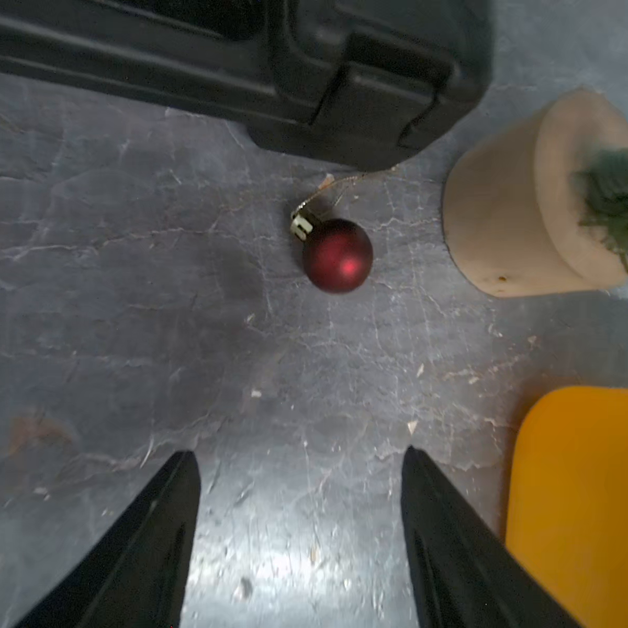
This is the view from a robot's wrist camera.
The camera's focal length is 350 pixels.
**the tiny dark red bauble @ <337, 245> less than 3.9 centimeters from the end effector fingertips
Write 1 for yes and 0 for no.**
0

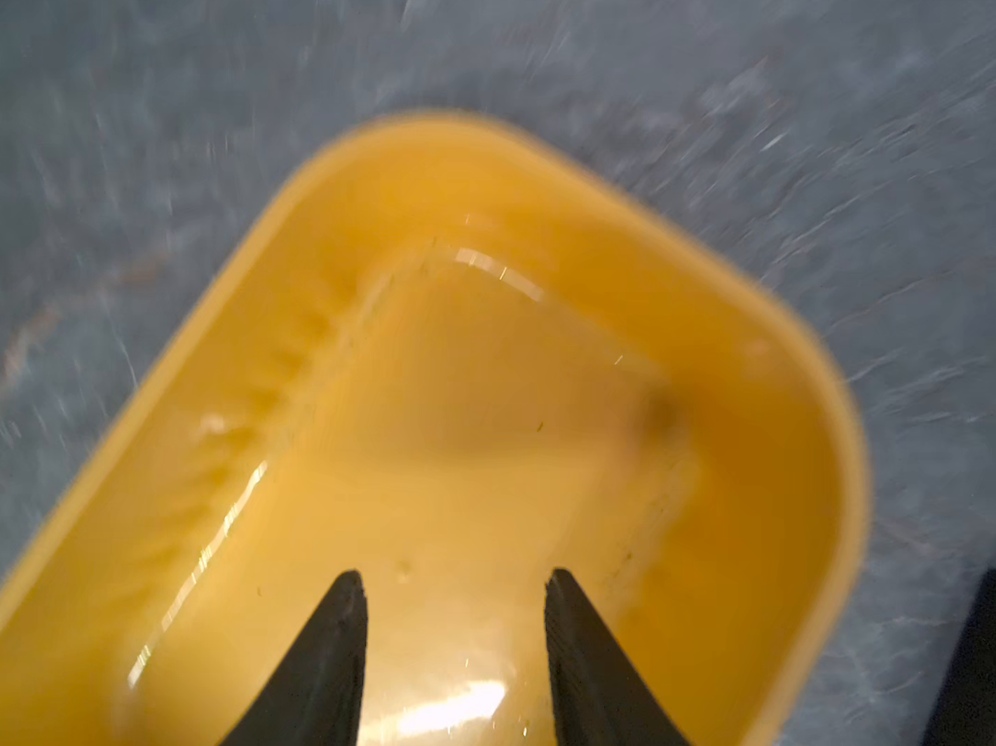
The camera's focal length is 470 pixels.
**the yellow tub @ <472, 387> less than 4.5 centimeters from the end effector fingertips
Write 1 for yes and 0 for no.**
0

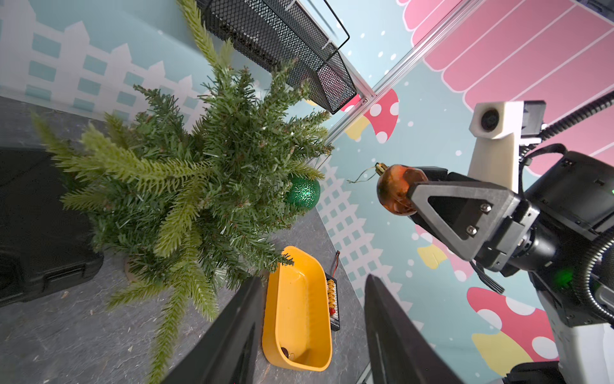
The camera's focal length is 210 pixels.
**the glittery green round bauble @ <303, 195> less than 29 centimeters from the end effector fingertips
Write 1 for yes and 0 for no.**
1

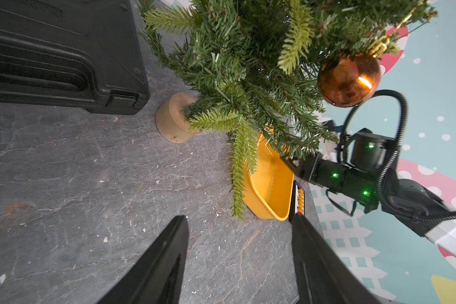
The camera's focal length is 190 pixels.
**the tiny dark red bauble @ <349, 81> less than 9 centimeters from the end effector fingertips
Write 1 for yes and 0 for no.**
0

